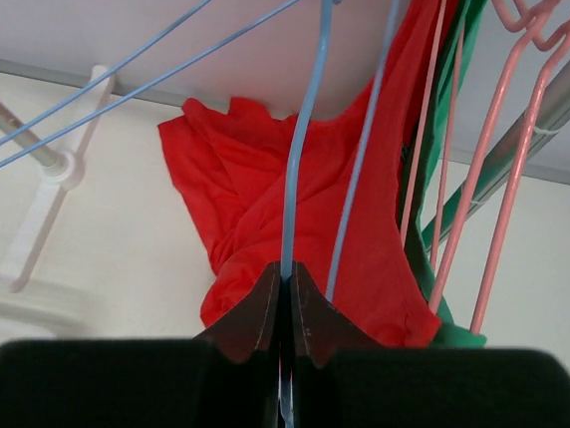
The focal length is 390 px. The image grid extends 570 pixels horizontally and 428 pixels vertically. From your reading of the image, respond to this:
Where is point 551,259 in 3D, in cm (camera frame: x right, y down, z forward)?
(38.5, 6.6, 55.2)

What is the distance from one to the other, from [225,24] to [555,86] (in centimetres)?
41.3

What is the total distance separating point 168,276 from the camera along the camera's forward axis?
53.7 centimetres

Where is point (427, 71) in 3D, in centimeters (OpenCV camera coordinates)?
(11.5, -11.5, 31.6)

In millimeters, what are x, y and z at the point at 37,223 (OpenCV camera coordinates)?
(-348, 14, 544)

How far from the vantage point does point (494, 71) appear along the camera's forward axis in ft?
1.532

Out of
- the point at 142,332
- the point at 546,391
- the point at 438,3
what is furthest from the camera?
the point at 142,332

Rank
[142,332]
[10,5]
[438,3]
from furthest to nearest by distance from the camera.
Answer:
1. [10,5]
2. [142,332]
3. [438,3]

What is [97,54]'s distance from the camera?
2.002ft

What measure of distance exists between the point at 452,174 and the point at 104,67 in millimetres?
579

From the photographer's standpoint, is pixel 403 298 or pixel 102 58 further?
pixel 102 58

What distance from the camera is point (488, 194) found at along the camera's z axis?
28.5 cm

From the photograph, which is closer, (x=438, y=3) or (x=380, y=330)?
(x=380, y=330)

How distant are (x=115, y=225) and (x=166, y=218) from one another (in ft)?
0.247

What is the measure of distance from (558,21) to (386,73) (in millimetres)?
180

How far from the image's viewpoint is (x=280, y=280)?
4.88 inches

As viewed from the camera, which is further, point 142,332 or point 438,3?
point 142,332

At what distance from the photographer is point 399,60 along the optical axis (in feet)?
1.192

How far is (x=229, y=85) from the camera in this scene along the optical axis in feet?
2.007

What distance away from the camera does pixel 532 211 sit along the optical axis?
0.579 m

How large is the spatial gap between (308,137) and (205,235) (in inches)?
7.85

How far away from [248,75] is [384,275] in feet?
1.446

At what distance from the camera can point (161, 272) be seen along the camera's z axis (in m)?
0.539
